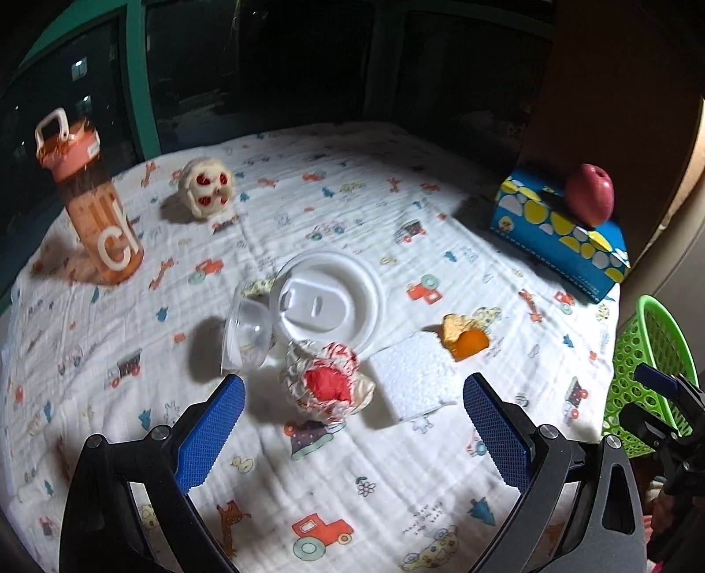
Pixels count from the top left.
Seen from the camera, the printed white tablecloth at pixel (397, 485) lies at a depth of 16.2 cm.
The z-distance from the camera to the crumpled red-and-white paper wrapper at pixel (324, 382) is 16.0 cm.
The distance between the lens and the white foam block at pixel (414, 379) is 19.3 cm.
